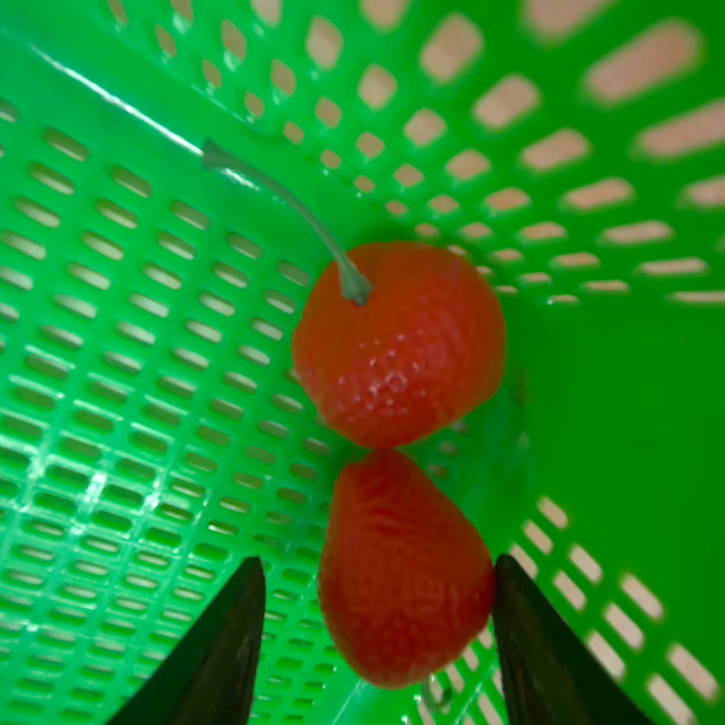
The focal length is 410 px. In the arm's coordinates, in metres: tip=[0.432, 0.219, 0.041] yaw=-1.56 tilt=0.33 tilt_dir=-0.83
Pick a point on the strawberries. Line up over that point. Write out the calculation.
Strawberries: at (403, 577)
Going straight down, the gripper lands at: (372, 587)
Offset right in the picture: about 0.006 m
Offset up in the picture: about 0.005 m
Picture right, in the arm's axes = (cos(yaw), sin(yaw)) = (cos(-1.56), sin(-1.56)) = (0.011, -1.000)
Picture up, in the arm's axes = (-sin(yaw), cos(yaw)) = (1.000, 0.011)
Move = offset right * picture right + offset up * picture up = 0.006 * (0.011, -1.000) + 0.005 * (1.000, 0.011) = (0.005, -0.006) m
New position = tip + move = (0.432, 0.219) + (0.005, -0.006) = (0.437, 0.213) m
Length of the move = sqrt(0.005^2 + (-0.006)^2) = 0.008 m
Already lined up (within 0.02 m)? 0.008 < 0.02, so yes
